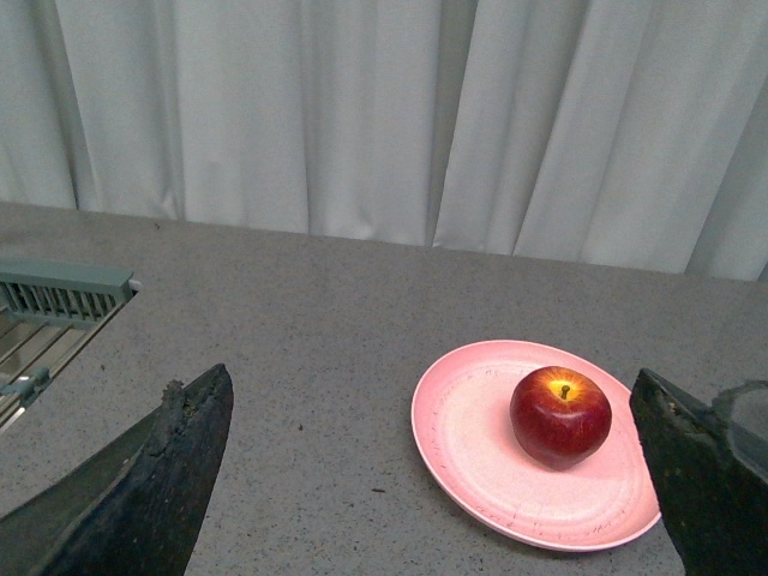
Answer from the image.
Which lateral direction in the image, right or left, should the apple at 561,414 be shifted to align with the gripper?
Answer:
Left.
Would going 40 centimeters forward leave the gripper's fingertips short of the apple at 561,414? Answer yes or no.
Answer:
No.
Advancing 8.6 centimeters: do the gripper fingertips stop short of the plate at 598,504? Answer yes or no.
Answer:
Yes.
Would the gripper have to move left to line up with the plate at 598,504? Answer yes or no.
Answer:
No.
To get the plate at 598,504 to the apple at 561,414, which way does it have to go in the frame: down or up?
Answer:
Up.
